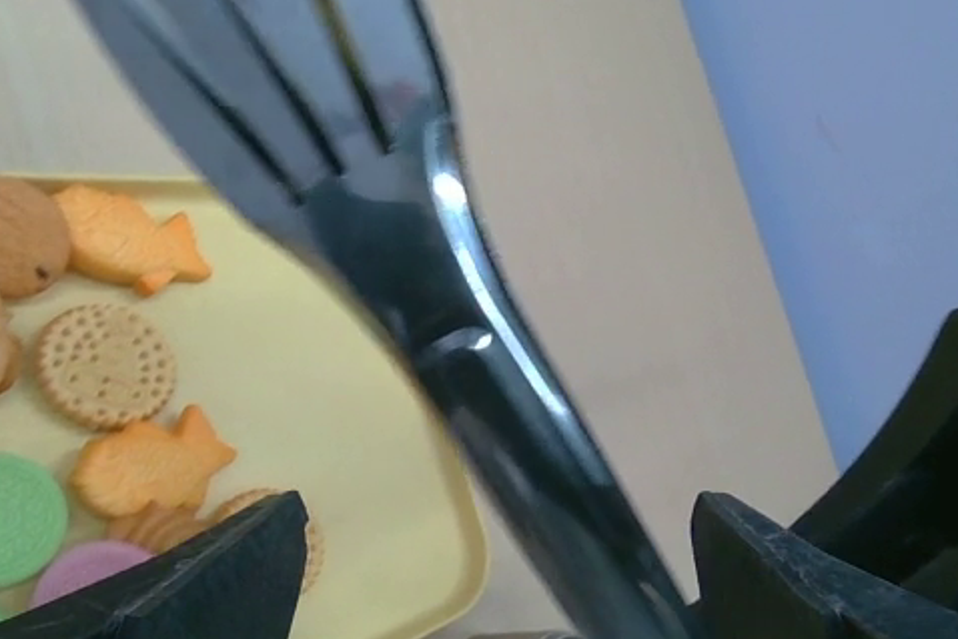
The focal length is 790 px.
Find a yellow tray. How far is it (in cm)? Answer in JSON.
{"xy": [293, 381], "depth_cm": 35.5}
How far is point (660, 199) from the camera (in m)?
0.625
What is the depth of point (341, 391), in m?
0.372
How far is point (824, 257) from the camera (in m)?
0.712
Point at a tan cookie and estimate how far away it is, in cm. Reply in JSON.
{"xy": [103, 361], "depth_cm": 29.0}
